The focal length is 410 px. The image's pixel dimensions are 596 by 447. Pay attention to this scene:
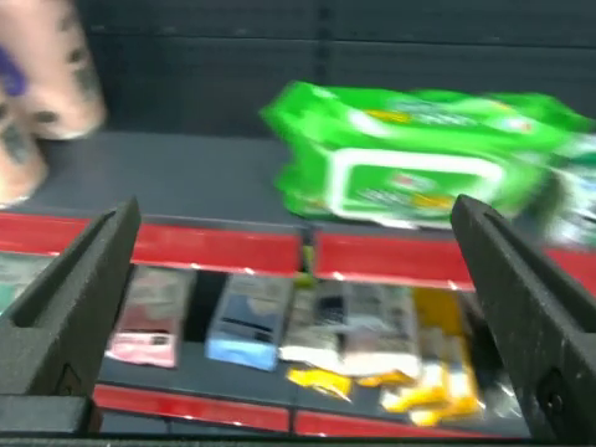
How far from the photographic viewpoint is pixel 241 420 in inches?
25.34

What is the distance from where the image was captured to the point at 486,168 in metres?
0.291

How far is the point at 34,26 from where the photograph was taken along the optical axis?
36.1 centimetres

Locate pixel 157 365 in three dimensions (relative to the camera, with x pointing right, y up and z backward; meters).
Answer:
(-0.236, -0.237, -0.661)

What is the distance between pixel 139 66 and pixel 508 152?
18.79 inches

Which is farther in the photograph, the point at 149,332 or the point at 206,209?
the point at 149,332

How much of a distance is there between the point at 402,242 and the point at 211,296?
0.498 meters

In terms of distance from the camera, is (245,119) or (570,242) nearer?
(570,242)

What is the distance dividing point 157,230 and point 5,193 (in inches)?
5.89

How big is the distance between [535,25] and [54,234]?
57.9cm

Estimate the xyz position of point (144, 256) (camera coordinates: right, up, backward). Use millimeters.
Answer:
(-140, -30, -360)

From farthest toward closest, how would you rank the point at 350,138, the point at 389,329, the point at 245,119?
the point at 389,329 > the point at 245,119 > the point at 350,138

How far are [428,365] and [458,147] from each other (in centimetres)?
44.8

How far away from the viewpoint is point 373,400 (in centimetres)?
64.6

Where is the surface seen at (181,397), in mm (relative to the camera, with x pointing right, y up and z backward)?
(-189, -283, -647)

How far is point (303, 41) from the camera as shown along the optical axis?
52.9cm

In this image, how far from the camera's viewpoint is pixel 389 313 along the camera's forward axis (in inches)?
25.81

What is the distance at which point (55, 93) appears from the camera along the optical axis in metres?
0.407

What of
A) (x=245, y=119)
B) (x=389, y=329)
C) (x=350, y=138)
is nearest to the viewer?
(x=350, y=138)

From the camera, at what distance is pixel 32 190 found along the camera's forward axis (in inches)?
14.75

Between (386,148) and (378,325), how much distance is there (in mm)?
419

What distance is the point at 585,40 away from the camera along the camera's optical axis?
1.706 feet

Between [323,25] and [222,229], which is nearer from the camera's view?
[222,229]
